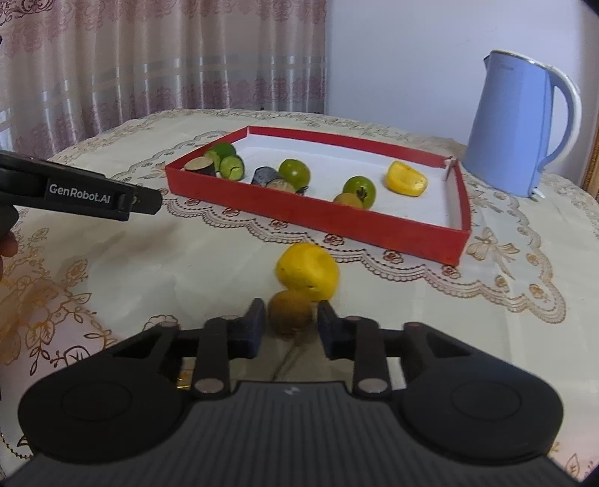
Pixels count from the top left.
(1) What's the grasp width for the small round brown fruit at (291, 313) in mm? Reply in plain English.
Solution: Around 23 millimetres across.
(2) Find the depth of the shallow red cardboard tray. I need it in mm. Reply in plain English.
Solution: Estimated at 233 millimetres.
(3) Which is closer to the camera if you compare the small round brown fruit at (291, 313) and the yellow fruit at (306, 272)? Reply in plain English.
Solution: That would be the small round brown fruit.
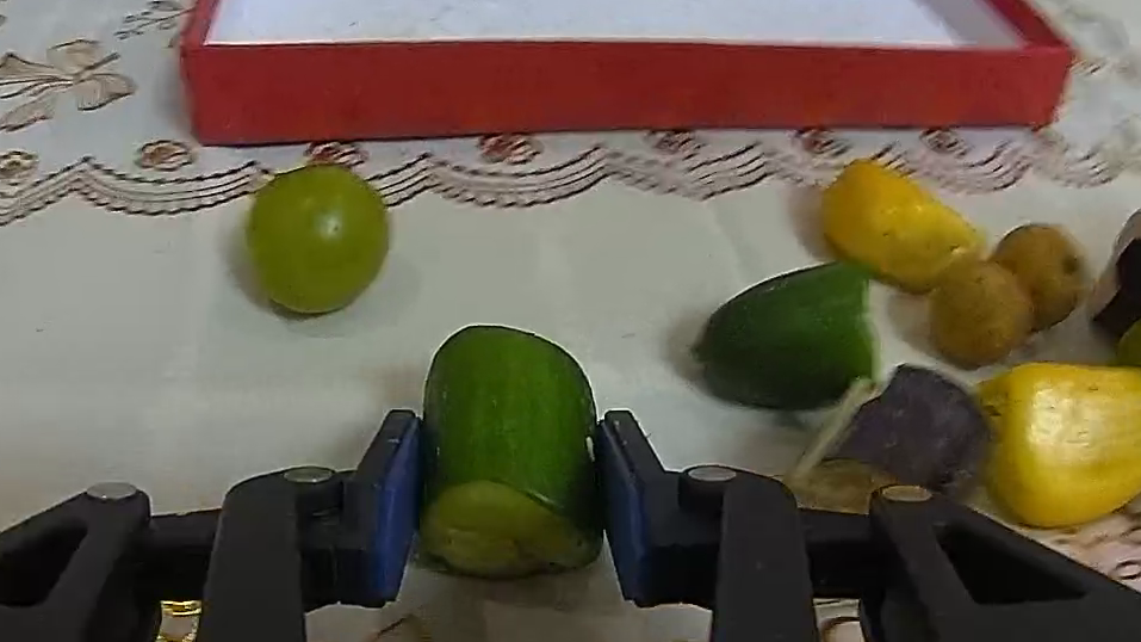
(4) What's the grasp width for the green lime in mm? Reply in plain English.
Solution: Around 34 millimetres across.
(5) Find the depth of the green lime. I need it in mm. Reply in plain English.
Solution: Estimated at 198 millimetres.
